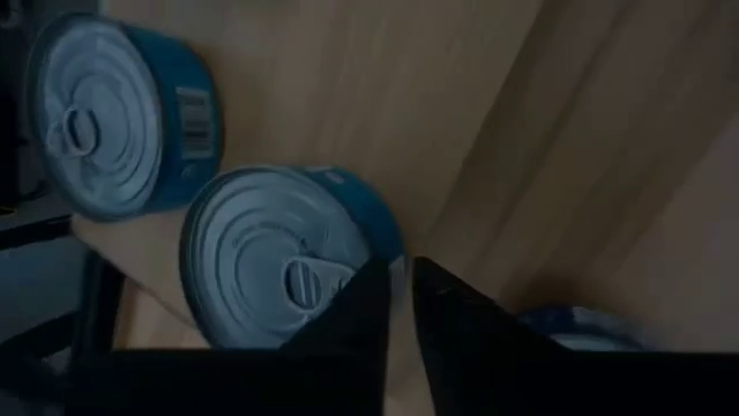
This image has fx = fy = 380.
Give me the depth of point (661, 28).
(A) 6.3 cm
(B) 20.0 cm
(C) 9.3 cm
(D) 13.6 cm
D
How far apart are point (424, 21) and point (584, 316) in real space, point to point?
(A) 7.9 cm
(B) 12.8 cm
B
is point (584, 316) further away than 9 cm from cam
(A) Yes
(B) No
A
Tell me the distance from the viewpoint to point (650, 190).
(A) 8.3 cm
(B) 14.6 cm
B
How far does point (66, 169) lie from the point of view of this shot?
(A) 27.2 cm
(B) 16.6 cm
B
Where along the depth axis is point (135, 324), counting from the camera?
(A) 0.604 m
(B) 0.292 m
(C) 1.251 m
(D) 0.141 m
B
